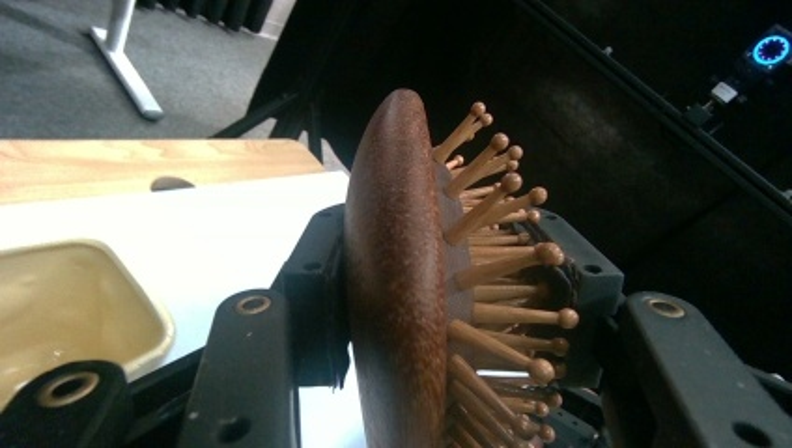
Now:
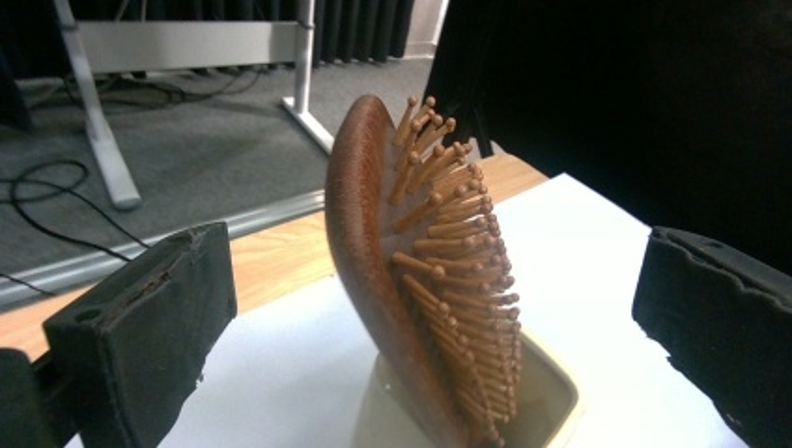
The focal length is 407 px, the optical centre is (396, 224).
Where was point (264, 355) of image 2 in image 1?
out of view
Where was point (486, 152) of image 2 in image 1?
[315, 148]
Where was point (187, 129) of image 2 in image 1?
out of view
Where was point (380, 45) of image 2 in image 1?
[234, 11]
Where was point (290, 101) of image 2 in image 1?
[101, 34]
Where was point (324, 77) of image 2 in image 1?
[157, 22]
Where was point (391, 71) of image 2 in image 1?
[242, 44]
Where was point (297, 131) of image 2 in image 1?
[103, 71]
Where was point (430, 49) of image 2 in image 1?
hidden
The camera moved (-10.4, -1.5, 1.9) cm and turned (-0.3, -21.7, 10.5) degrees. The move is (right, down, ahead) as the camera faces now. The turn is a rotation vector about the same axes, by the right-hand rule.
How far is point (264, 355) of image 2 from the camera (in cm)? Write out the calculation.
Same point in image 1: out of view, so can't triangulate
Estimated depth ≈ 28.8 cm
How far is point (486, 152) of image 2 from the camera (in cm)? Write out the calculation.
Same point in image 1: (315, 148)
Lens distortion: small
Corrected for the turn = (315, 148) rotated by (0.3, 21.7, -10.5) degrees = (457, 148)
Shift in x = 457 − 486 = -29 px
Pixels from centre = 457 − 396 = 61 px
Depth = (focal length × move right − pixels from centre × move ahead) / shift = (407 × (-10.4) − 61 × 1.9) / (-29) = (-4232.8 − 115.9) / (-29) = -4348.7 / (-29) = 150.0 cm
